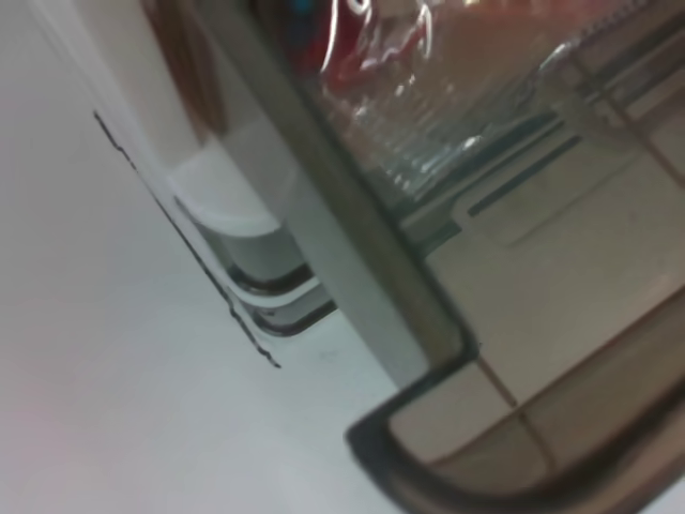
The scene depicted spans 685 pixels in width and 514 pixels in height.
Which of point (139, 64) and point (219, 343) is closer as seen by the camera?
point (139, 64)

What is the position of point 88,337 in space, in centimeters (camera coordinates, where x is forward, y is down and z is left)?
(35.8, 4.0, 13.8)

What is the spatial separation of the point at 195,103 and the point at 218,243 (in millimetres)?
72

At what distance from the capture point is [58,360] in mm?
358

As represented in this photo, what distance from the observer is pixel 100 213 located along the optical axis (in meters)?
0.366

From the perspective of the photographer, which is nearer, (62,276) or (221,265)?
(221,265)

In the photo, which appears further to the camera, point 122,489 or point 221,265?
point 122,489

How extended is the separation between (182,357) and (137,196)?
0.305 feet

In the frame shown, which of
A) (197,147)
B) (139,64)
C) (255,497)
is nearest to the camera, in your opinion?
(139,64)

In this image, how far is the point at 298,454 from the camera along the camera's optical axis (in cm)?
34.4

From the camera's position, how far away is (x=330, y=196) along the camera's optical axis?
73 millimetres

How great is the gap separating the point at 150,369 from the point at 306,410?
8.7cm

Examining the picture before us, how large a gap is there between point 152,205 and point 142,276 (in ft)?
0.132

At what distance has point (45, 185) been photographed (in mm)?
370

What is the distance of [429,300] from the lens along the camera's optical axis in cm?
7.0

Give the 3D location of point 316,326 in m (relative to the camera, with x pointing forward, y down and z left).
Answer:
(0.350, 0.033, 0.014)

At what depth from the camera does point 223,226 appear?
160 millimetres

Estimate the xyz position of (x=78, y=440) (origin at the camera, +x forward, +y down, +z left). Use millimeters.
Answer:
(352, 94, 140)

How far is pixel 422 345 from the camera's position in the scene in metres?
0.070

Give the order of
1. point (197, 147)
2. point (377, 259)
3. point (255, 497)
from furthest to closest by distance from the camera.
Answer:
point (255, 497), point (197, 147), point (377, 259)

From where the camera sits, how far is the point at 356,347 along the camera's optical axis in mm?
347

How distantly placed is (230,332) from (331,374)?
0.193 ft

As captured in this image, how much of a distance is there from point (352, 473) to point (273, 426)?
48 mm
